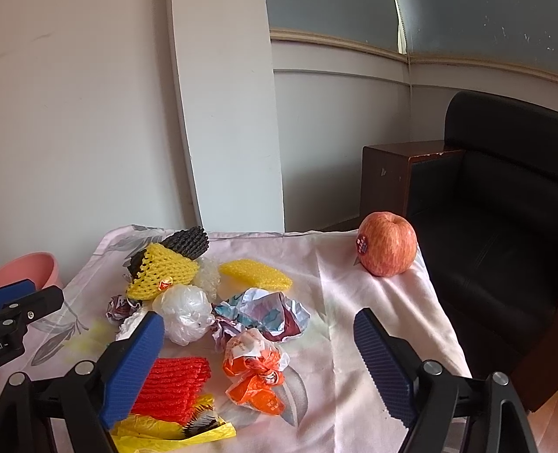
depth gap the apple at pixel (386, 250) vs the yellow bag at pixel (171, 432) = 16.0 cm.
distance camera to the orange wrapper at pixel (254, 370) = 17.5 cm.
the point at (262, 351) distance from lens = 18.6 cm.
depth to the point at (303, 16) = 87.6 cm.
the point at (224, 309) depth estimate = 25.8 cm.
